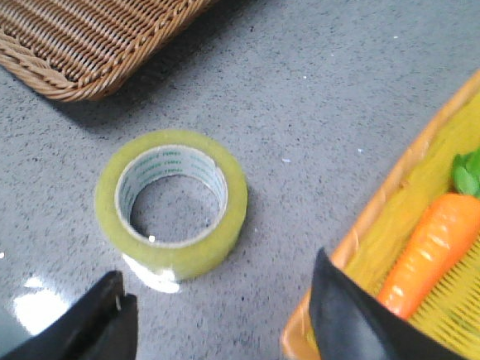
Operator: Planning a pinch grasp: is the tape narrower than the 2 inches finger gap?
Robot: No.
Operator: Give the 3D distance separating the tape at <159, 154> and the yellow basket at <448, 315>.
Robot: 10 inches.
